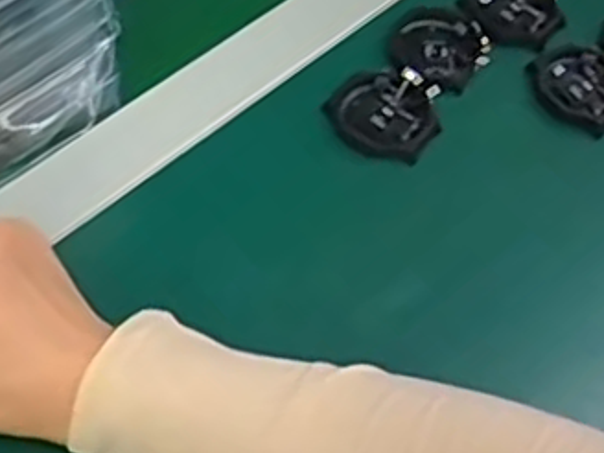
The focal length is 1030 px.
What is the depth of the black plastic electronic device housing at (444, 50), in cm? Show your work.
Endpoints: (397, 23), (486, 64)
Physical size ≈ 5.2 cm
Size in the image = √((486 − 397)² + (64 − 23)²) = 98 px
Distance from the camera = focal length × physical size / size in the image = 1030 × 5.2 / 98 = 54.7 cm
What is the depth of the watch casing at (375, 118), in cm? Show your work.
Endpoints: (324, 115), (438, 115)
Physical size ≈ 5.7 cm
Size in the image = 438 − 324 = 114 px
Distance from the camera = focal length × physical size / size in the image = 1030 × 5.7 / 114 = 51.5 cm
